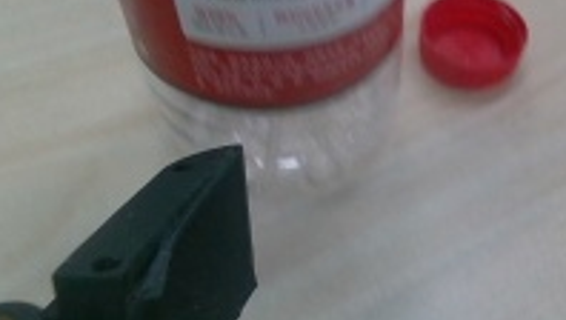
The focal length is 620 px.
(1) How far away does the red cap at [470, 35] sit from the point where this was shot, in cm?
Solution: ~18.9 centimetres.
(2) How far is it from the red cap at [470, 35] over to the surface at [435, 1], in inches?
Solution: ~0.6 inches.
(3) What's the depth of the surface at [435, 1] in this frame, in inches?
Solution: ~7.4 inches.
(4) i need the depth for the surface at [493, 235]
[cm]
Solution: ~15.4 centimetres.
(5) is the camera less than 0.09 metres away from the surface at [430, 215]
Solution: No.
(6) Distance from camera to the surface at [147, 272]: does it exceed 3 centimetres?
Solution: Yes.
